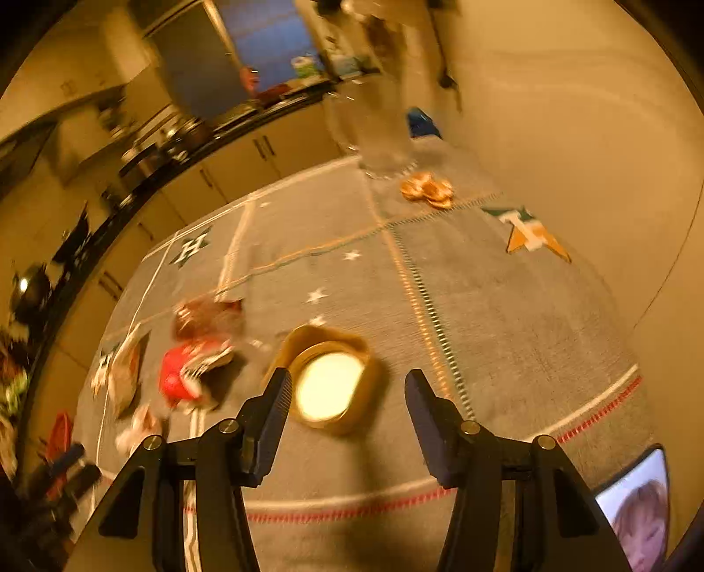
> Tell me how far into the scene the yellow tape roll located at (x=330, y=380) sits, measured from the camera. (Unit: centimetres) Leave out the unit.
19.1
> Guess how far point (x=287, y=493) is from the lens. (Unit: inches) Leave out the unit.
5.7
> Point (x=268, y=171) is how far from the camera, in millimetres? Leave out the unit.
1344
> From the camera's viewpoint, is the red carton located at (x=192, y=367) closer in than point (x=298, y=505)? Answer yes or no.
No
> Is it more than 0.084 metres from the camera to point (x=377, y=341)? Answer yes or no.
Yes
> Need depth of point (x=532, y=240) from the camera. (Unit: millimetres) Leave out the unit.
211
